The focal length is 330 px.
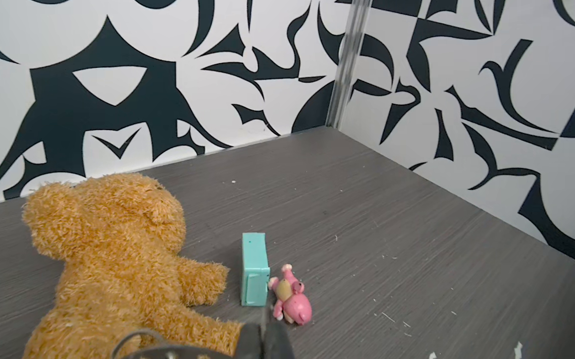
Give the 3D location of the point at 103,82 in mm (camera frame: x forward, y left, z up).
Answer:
(528, 314, 155)

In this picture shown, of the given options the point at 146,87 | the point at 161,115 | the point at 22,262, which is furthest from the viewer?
the point at 161,115

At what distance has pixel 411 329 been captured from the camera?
0.431 metres

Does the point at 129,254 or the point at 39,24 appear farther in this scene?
the point at 39,24

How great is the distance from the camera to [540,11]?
2.000ft

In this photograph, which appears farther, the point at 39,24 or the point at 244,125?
the point at 244,125

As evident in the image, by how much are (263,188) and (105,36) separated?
362 mm

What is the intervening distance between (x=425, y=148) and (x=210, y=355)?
810 mm

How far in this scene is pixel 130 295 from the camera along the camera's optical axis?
28.1 cm

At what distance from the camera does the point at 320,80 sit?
889mm

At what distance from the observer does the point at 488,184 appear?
744 mm

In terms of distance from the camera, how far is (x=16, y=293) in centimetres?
36.1

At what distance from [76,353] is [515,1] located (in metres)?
0.805

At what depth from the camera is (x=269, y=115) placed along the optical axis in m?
0.818

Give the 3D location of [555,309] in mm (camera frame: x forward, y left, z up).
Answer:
(506, -366, -166)

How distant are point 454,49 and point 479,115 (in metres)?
0.141

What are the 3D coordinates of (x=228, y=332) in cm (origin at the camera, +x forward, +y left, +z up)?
(28.0, 5.0, -11.7)

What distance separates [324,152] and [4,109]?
0.612 metres

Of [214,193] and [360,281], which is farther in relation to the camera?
[214,193]

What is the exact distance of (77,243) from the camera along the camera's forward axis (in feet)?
0.993

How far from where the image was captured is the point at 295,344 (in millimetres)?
382

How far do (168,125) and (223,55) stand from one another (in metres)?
0.174

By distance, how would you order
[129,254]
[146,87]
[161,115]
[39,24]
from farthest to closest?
[161,115]
[146,87]
[39,24]
[129,254]
